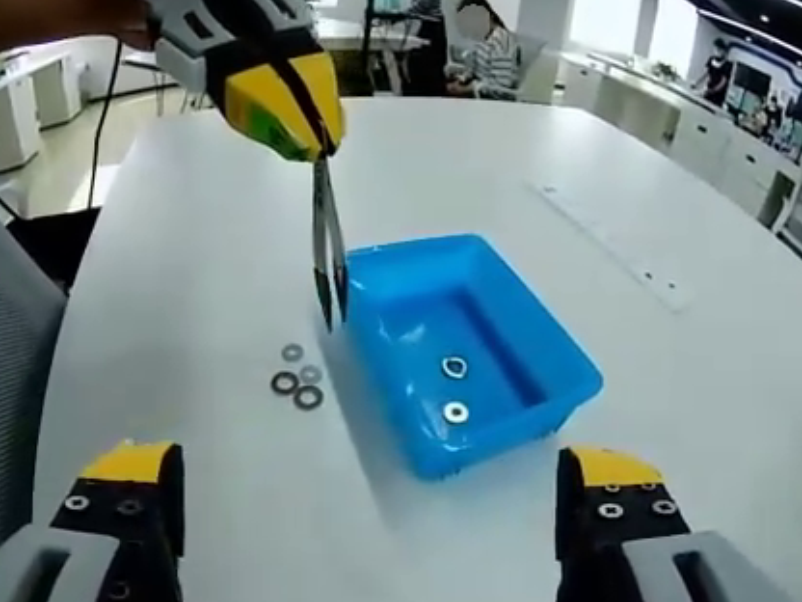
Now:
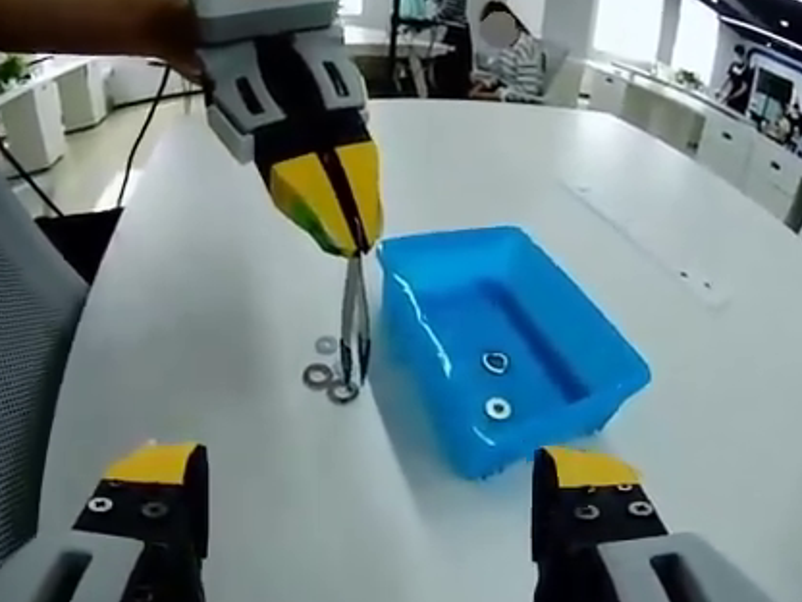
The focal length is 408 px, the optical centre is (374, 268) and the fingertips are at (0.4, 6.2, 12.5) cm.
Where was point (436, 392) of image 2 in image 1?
[397, 397]
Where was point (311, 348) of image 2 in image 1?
[278, 356]
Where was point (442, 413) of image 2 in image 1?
[402, 418]
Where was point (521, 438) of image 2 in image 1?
[478, 442]
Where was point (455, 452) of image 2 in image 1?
[415, 455]
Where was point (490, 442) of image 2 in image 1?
[448, 446]
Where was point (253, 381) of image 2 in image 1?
[223, 388]
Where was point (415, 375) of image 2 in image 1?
[377, 381]
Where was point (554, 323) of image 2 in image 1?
[512, 328]
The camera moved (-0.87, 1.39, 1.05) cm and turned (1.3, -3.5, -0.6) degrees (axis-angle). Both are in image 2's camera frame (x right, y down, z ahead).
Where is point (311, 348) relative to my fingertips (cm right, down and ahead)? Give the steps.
Match in image 1: (278, 356)
Lens distortion: too large to triangulate
Depth: about 27.3 cm
Right of the camera: about -4.3 cm
Down from the camera: about 5.5 cm
From the fingertips = (right, down, depth) - fingertips = (-4.3, 5.5, 27.3) - (0.4, 6.2, 12.5) = (-4.7, -0.7, 14.8) cm
Is that point where the fingertips would close? no
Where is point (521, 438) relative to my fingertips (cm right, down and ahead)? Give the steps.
Match in image 1: (478, 442)
Lens distortion: too large to triangulate
Depth: about 16.5 cm
Right of the camera: about 6.7 cm
Down from the camera: about 7.7 cm
From the fingertips = (right, down, depth) - fingertips = (6.7, 7.7, 16.5) - (0.4, 6.2, 12.5) = (6.3, 1.5, 4.0) cm
Is that point where the fingertips would close? no
